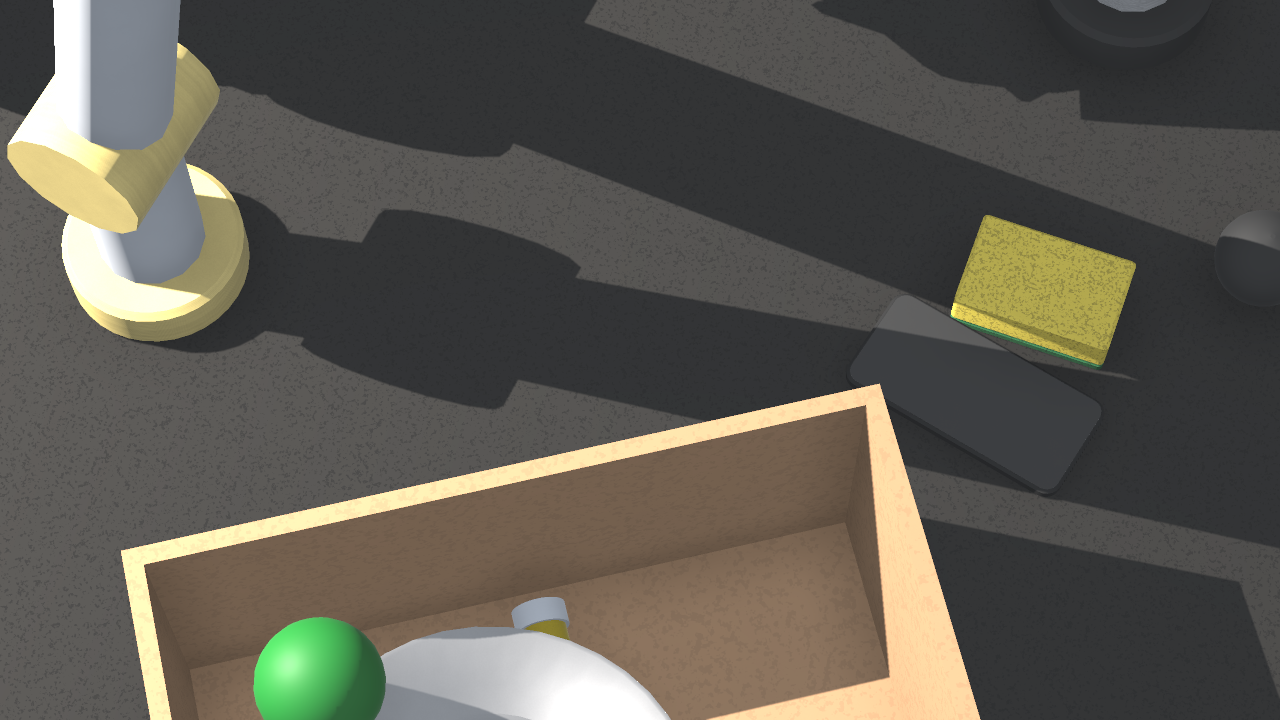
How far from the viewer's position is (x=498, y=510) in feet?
4.997

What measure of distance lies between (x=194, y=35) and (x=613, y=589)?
44.9 centimetres

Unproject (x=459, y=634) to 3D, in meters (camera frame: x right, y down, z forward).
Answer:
(-0.096, 0.146, 1.546)

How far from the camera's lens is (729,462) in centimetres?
154.0

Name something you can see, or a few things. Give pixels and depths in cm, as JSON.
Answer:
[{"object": "sponge", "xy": [1042, 292], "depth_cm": 169.4}]

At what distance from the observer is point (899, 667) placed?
1.586 m

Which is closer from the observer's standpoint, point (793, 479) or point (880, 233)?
point (793, 479)

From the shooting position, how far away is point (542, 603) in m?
1.592

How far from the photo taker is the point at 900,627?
1555mm

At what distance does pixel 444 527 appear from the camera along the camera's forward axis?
1.527 metres

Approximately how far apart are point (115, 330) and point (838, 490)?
0.438 m

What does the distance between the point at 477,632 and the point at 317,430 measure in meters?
0.203

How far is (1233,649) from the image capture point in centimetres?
163.6

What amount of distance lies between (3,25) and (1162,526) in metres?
0.770

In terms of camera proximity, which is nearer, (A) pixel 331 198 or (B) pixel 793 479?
(B) pixel 793 479

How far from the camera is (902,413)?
5.544 ft

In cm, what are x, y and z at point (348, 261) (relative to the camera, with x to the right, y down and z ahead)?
(-17.4, -5.9, 173.7)

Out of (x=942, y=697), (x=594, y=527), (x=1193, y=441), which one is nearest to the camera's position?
(x=942, y=697)
